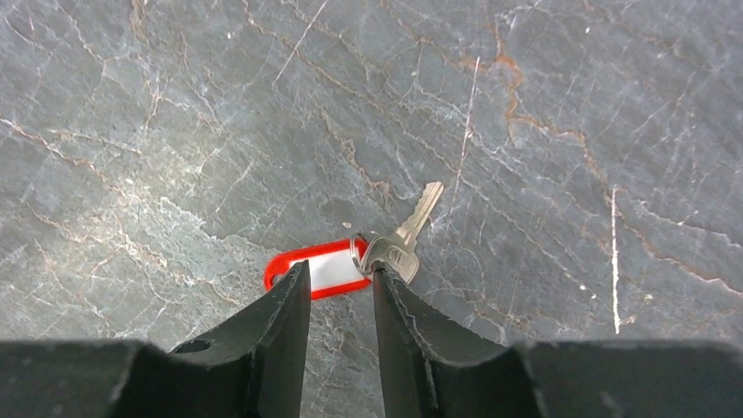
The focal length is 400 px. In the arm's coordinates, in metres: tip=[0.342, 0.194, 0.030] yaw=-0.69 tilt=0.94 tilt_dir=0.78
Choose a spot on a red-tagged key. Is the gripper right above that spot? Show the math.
Red-tagged key: at (337, 279)
Where the gripper would land: (334, 267)
Offset right in the image ~ 0.001 m
Offset up in the image ~ -0.006 m
Image right, in the arm's axes = (cos(yaw), sin(yaw)) = (cos(-0.69), sin(-0.69)) = (0.771, -0.637)
Image up, in the arm's axes = (-sin(yaw), cos(yaw)) = (0.637, 0.771)
Move = offset right * image right + offset up * image up = 0.001 * (0.771, -0.637) + (-0.006) * (0.637, 0.771) = (-0.003, -0.005) m
New position = tip + move = (0.342, 0.194) + (-0.003, -0.005) = (0.339, 0.189) m
Distance to move = sqrt((-0.003)**2 + (-0.005)**2) = 0.006 m
Lined up (within 0.02 m)? 0.006 < 0.02, so yes
